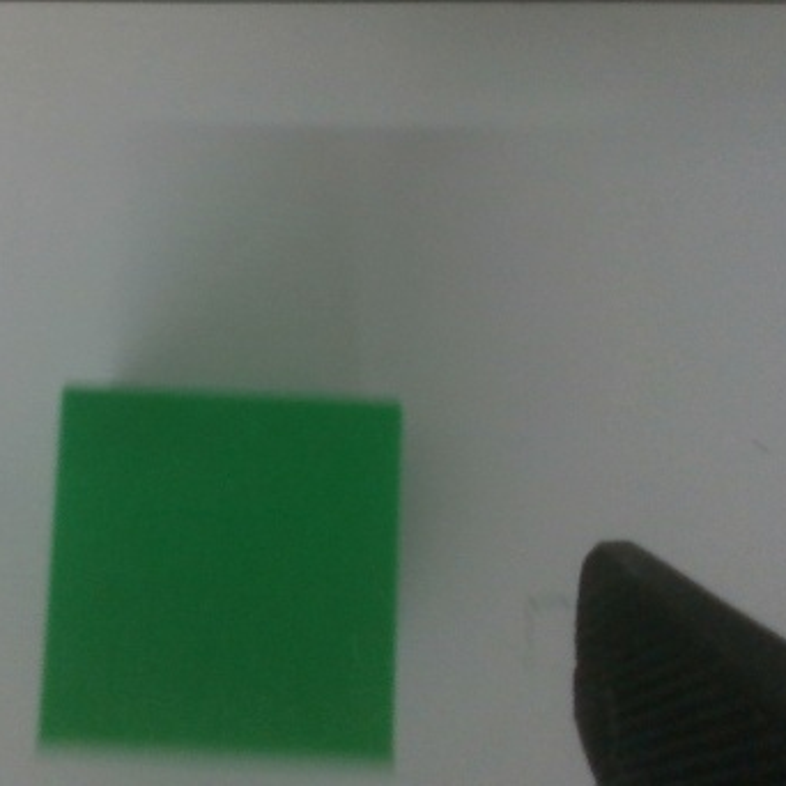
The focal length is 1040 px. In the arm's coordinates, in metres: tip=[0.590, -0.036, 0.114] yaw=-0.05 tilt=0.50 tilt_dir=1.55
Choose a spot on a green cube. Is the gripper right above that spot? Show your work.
Green cube: at (224, 568)
Spot straight below the gripper: (275, 600)
Gap right in the image ≈ -0.007 m
Gap up in the image ≈ 0.005 m
Image right, in the arm's axes = (cos(yaw), sin(yaw)) = (cos(-0.05), sin(-0.05)) = (0.999, -0.050)
Image up, in the arm's axes = (-sin(yaw), cos(yaw)) = (0.050, 0.999)
Move = gap right * image right + gap up * image up = -0.007 * (0.999, -0.050) + 0.005 * (0.050, 0.999) = (-0.007, 0.005) m
Target = tip + move = (0.590, -0.036) + (-0.007, 0.005) = (0.583, -0.031) m
Distance to move = sqrt((-0.007)^2 + 0.005^2) = 0.009 m
Lined up (within 0.02 m)? 0.009 < 0.02, so yes
